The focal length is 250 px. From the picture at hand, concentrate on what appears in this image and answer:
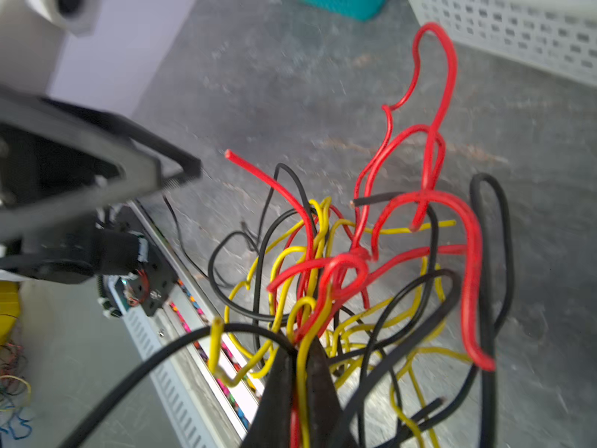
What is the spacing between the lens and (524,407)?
0.614 ft

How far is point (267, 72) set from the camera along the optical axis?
1.186ft

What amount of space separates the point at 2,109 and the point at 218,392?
30.9cm

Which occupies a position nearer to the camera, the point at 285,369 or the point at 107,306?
the point at 285,369

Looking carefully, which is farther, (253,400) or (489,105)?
(253,400)

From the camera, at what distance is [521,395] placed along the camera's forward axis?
0.189m

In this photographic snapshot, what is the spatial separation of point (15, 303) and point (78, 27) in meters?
0.691

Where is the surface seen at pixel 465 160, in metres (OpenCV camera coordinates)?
(0.153, -0.054, 0.230)

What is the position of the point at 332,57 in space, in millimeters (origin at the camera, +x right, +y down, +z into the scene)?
(44, -200, 315)

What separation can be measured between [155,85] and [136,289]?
0.377 m

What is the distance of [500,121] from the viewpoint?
0.730ft

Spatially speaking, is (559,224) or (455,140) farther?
(455,140)

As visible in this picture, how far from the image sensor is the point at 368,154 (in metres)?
0.272

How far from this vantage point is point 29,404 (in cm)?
46.5

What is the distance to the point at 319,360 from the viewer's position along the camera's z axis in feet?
0.265

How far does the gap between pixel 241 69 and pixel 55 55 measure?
28.1 cm

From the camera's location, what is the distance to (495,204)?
21.4 cm
